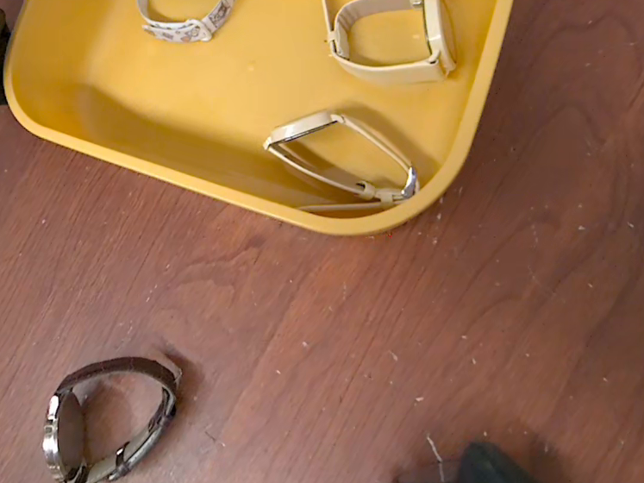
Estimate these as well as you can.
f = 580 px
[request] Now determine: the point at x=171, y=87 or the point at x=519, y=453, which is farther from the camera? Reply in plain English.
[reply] The point at x=171, y=87 is the more distant one.
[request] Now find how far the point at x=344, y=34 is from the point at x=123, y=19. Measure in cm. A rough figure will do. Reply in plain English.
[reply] Around 14cm, point to point.
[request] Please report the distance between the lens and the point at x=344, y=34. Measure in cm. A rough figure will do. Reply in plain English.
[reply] The point at x=344, y=34 sits about 31cm away.
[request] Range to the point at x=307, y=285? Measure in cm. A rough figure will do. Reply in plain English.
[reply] The camera is 30cm from the point at x=307, y=285.
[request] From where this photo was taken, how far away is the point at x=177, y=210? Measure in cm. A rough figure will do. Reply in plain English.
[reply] The camera is 32cm from the point at x=177, y=210.
